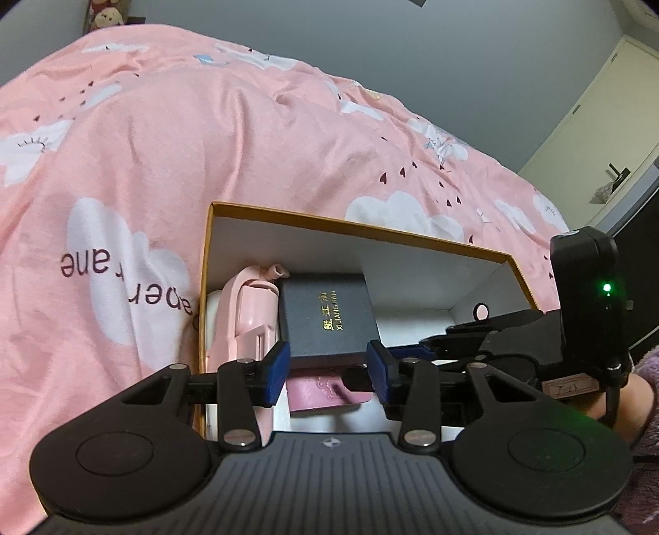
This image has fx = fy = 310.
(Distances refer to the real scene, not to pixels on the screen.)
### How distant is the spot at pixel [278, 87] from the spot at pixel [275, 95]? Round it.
Roughly 2 in.

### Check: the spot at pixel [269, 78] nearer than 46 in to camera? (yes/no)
Yes

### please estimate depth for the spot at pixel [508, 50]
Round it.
Close to 54 in.

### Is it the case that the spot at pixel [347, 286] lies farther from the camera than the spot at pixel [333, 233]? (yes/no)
Yes

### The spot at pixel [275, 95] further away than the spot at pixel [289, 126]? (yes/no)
Yes

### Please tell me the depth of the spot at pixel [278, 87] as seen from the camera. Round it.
It's about 19 in away.

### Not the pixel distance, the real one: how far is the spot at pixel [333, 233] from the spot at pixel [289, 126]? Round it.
Approximately 7 in.

